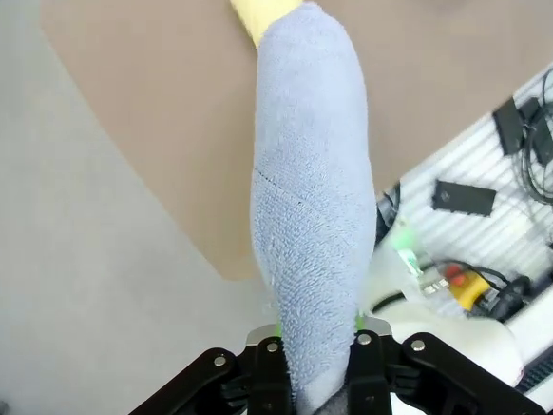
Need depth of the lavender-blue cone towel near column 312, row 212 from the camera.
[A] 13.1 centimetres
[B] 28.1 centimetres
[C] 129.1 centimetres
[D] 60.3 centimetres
[A]
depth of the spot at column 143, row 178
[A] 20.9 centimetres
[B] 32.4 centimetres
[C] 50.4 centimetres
[C]
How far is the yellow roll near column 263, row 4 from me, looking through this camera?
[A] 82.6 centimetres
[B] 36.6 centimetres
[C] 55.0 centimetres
[B]
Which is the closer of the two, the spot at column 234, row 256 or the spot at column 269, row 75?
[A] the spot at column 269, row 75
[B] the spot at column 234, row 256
[A]
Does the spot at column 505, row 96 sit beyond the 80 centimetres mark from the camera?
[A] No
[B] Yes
[A]
